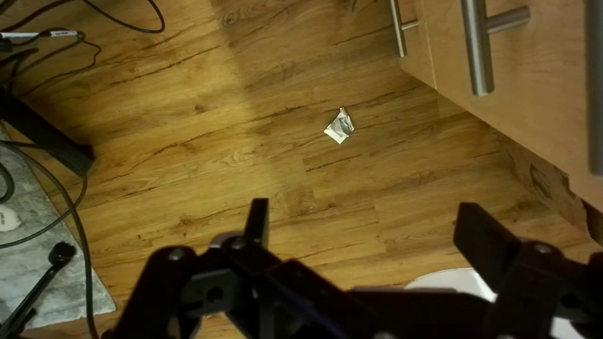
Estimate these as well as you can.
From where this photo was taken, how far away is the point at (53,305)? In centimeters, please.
~128cm
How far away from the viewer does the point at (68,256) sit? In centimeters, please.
~117cm
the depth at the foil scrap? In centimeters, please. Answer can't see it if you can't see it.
~97cm
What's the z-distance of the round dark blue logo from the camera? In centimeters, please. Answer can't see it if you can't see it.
can't see it
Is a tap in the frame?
no
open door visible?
no
